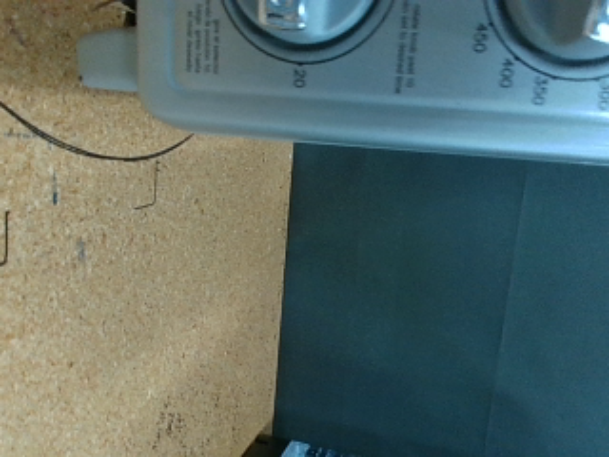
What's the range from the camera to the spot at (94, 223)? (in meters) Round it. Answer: approx. 0.26 m
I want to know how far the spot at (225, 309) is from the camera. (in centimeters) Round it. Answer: approx. 41 cm
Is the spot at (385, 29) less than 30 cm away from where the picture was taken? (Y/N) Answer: Y
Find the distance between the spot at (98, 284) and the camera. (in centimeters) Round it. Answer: approx. 26 cm
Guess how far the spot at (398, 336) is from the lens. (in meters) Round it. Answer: approx. 0.51 m
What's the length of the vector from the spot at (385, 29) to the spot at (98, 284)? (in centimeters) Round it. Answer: approx. 19 cm
